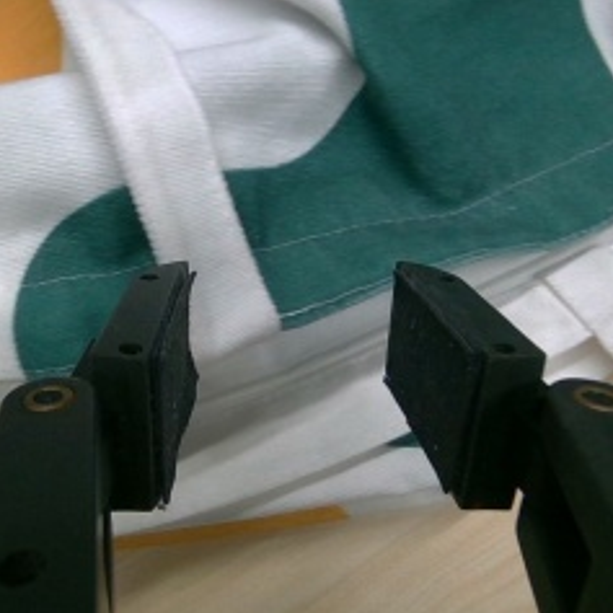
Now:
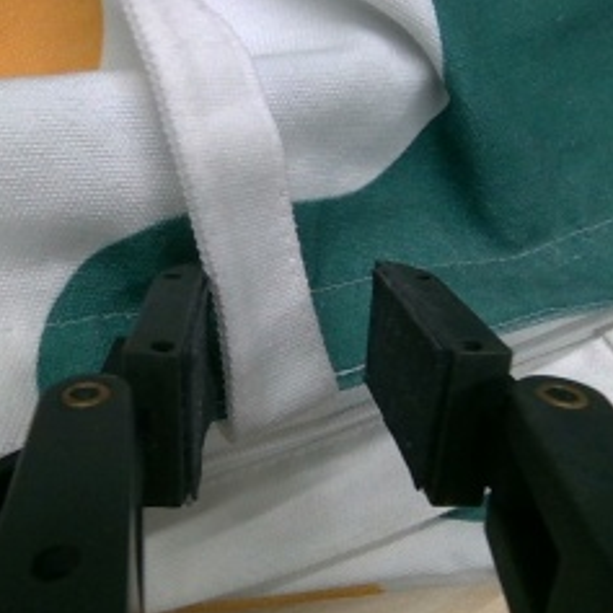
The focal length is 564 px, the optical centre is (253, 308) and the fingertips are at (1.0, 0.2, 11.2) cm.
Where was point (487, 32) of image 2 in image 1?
[393, 12]
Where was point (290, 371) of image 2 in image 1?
[235, 317]
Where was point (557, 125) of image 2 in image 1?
[477, 90]
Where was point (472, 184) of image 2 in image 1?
[400, 148]
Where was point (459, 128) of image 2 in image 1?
[378, 97]
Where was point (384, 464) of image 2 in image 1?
[342, 403]
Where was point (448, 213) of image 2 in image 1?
[385, 177]
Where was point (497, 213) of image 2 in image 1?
[429, 172]
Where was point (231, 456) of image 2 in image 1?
[202, 406]
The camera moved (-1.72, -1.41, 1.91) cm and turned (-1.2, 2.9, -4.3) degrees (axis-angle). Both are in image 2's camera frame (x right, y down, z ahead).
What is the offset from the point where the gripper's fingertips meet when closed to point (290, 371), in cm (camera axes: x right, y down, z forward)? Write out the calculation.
Same point in image 1: (235, 317)
Lens distortion: small
Corrected for the turn = (235, 317) rotated by (1.2, -2.9, 4.3) degrees = (206, 303)
Disparity in x = 206 - 290 = -84 px
Pixels from centre = 206 - 253 = -47 px
Depth = (focal length × move right - pixels from centre × move ahead) / disparity = (564 × (-1.72) - (-47) × 1.91) / (-84) = (-970.08 - (-89.77)) / (-84) = -880.31 / (-84) = 10.5 cm
Right of the camera = (x - centre x) × depth / focal length = (290 - 253) × 10.5 / 564 = 0.7 cm
Down from the camera = (y - centre y) × depth / focal length = (371 - 308) × 10.5 / 564 = 1.2 cm
From the fingertips = (right, down, depth) - fingertips = (0.7, 1.2, 10.5) - (1.0, 0.2, 11.2) = (-0.3, 1.0, -0.7) cm
Between the fingers? yes
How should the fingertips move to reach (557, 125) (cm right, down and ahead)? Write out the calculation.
Same point in image 1: (477, 90)
Lens distortion: small
Corrected for the turn = (477, 90) rotated by (1.2, -2.9, 4.3) degrees = (462, 97)
Disparity in x = 462 - 557 = -95 px
Pixels from centre = 462 - 253 = 209 px
Depth = (focal length × move right - pixels from centre × move ahead) / disparity = (564 × (-1.72) - 209 × 1.91) / (-95) = (-970.08 - 399.19) / (-95) = -1369.27 / (-95) = 14.4 cm
Right of the camera = (x - centre x) × depth / focal length = (557 - 253) × 14.4 / 564 = 7.8 cm
Down from the camera = (y - centre y) × depth / focal length = (125 - 308) × 14.4 / 564 = -4.7 cm
From the fingertips = (right, down, depth) - fingertips = (7.8, -4.7, 14.4) - (1.0, 0.2, 11.2) = (6.8, -4.9, 3.2) cm
Between the fingers? no
